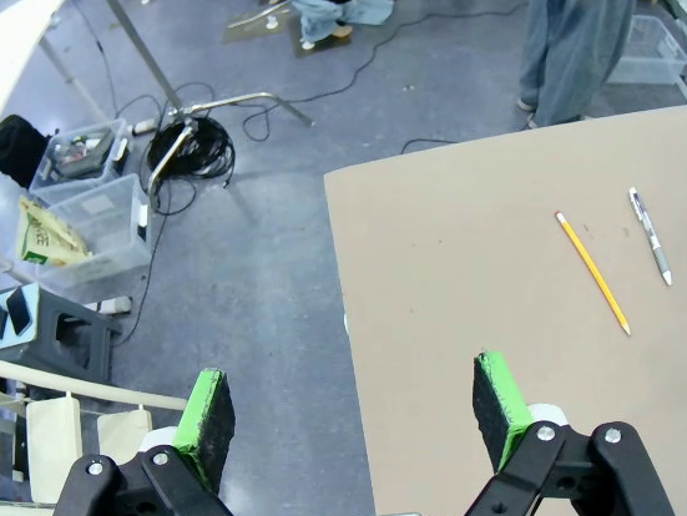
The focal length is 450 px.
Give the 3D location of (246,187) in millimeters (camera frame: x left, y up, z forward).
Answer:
(403, 292, 1834)

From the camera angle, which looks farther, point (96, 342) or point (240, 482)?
point (96, 342)

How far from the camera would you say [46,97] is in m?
2.527

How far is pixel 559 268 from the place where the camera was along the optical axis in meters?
0.505

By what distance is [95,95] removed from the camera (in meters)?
2.407

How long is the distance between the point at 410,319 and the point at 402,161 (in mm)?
227

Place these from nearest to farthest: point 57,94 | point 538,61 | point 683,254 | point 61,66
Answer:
point 683,254 < point 538,61 < point 61,66 < point 57,94

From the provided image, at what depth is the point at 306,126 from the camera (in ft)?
6.318

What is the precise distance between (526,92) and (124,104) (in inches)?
83.67

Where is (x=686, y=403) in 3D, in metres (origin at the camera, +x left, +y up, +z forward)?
(-0.400, -0.171, 0.399)

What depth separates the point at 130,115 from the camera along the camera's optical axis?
7.310 feet

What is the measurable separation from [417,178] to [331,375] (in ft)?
3.229

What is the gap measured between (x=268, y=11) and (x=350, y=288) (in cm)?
243.5

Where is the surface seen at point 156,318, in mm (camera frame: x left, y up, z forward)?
(721, -236, 1637)

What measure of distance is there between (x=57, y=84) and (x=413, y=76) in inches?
96.07

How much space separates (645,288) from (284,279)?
4.214ft

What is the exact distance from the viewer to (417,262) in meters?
0.542

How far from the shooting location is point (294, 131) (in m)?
1.924

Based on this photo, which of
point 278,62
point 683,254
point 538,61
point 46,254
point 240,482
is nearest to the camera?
point 683,254

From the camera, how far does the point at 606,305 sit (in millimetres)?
472

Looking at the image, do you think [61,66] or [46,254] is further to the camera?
[61,66]

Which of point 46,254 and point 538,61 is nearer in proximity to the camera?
point 538,61

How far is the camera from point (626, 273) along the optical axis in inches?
19.02
